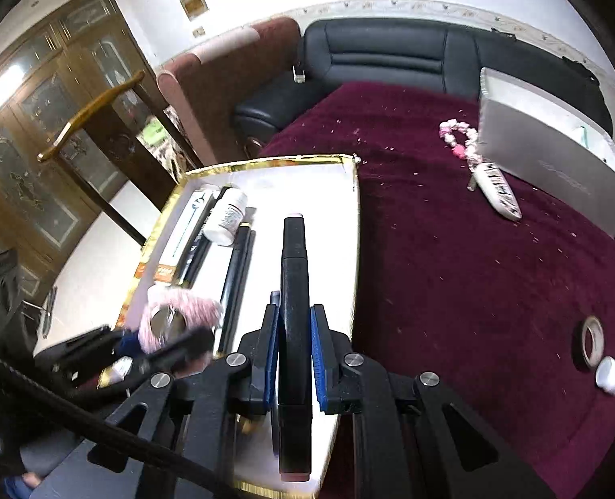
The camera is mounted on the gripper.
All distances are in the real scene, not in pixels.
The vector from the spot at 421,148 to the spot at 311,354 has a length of 30cm.
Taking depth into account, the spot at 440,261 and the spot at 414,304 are 5cm apart.
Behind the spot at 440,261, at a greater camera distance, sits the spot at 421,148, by 8cm.
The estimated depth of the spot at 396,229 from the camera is 24cm.
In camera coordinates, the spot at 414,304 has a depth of 19cm.
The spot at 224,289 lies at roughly 22cm from the camera.
